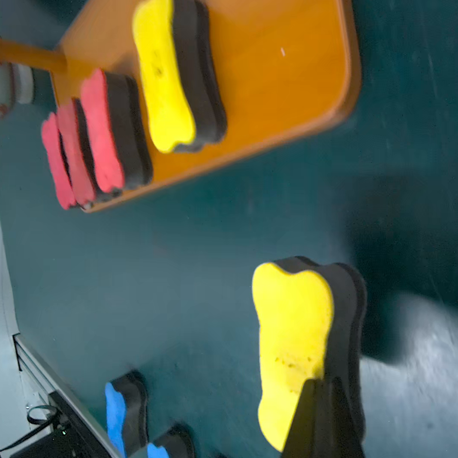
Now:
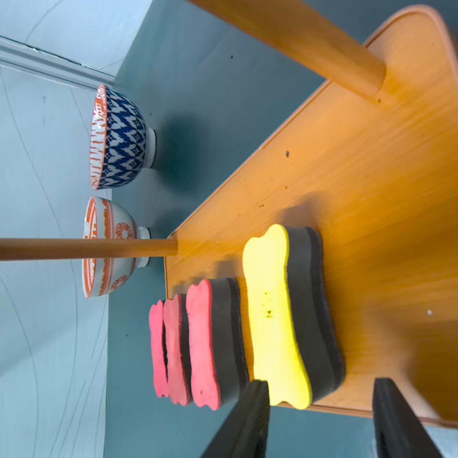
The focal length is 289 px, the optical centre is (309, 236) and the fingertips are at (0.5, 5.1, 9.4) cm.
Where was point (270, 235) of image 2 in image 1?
out of view
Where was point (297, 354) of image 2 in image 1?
[183, 98]
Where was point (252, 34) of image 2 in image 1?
out of view
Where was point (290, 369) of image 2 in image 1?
[179, 114]
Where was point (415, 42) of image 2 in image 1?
out of view
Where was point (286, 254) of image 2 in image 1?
[170, 10]
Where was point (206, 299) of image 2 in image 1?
[101, 88]
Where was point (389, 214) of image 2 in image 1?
out of view
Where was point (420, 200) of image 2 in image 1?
out of view
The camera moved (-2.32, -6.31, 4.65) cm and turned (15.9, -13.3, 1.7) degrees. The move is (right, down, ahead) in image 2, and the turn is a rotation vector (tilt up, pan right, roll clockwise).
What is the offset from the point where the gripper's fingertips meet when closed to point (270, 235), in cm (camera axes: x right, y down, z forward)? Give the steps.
Match in image 1: out of view, so can't triangulate
Depth ≈ 13.2 cm
Right of the camera = (x − centre x) × depth ÷ focal length = (270 − 309) × 13.2 ÷ 289 = -1.8 cm
Down from the camera = (y − centre y) × depth ÷ focal length = (235 − 236) × 13.2 ÷ 289 = 0.0 cm
From the fingertips = (right, down, depth) − fingertips = (-1.8, 0.0, 13.2) − (0.5, 5.1, 9.4) = (-2.3, -5.1, 3.8) cm
Is that point where the fingertips would close? no
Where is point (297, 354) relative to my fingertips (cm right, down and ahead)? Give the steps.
Match in image 1: (183, 98)
Lens distortion: small, but non-square pixels can throw off triangulation
Depth ≈ 11.5 cm
Right of the camera ≈ -0.5 cm
Down from the camera ≈ 4.4 cm
From the fingertips = (right, down, depth) − fingertips = (-0.5, 4.4, 11.5) − (0.5, 5.1, 9.4) = (-1.0, -0.7, 2.1) cm
Is that point where the fingertips would close? no
